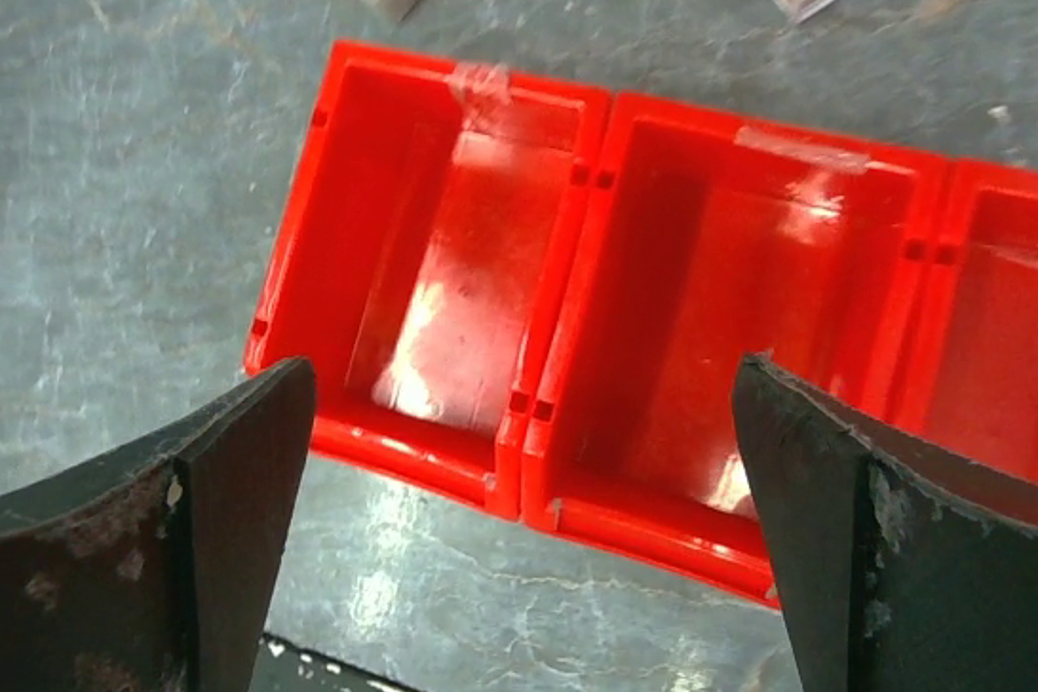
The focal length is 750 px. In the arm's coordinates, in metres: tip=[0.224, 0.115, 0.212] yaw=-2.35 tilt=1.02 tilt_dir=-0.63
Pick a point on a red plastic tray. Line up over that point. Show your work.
Red plastic tray: pixel (430, 227)
Where the gripper would land: (624, 373)
Error right in the image ≈ -0.094 m
Error up in the image ≈ 0.073 m
Image right, in the arm's axes = (cos(yaw), sin(yaw)) = (cos(-2.35), sin(-2.35)) = (-0.703, -0.711)
Image up, in the arm's axes = (-sin(yaw), cos(yaw)) = (0.711, -0.703)
Move = error right × image right + error up × image up = -0.094 × (-0.703, -0.711) + 0.073 × (0.711, -0.703) = (0.118, 0.016) m
Goal = tip + move = (0.224, 0.115) + (0.118, 0.016) = (0.342, 0.131) m
Length of the move = √(0.118² + 0.016²) = 0.119 m
Lined up before moving (within 0.02 m)? 0.119 ≥ 0.02, so no
